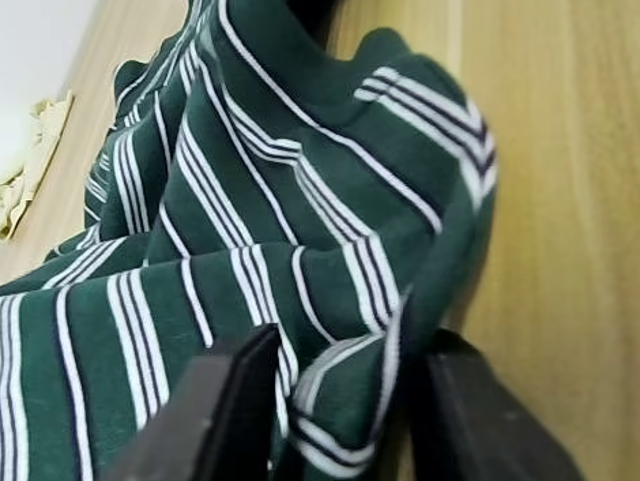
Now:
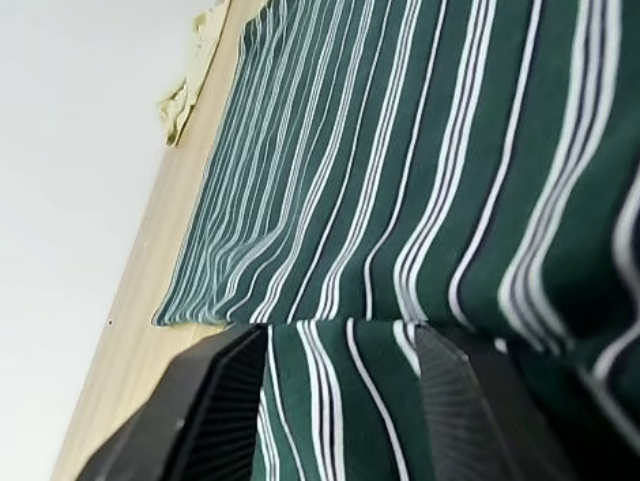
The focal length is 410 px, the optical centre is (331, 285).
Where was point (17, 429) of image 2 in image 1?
out of view
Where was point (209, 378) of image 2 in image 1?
on the gripper
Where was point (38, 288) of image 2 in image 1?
out of view
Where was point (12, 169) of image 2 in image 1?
out of view
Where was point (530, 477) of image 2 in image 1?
on the gripper
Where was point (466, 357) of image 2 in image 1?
on the gripper
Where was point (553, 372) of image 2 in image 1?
on the gripper
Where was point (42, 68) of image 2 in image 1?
out of view
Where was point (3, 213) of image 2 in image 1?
out of view
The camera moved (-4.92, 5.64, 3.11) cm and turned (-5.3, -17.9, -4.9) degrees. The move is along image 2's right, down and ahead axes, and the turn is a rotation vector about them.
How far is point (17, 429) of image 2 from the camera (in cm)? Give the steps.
Same point in image 1: out of view, so can't triangulate
Depth ~ 60.4 cm
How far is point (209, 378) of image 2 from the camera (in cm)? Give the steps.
Same point in image 1: it moves with the camera, so can't triangulate
Depth ~ 6.7 cm
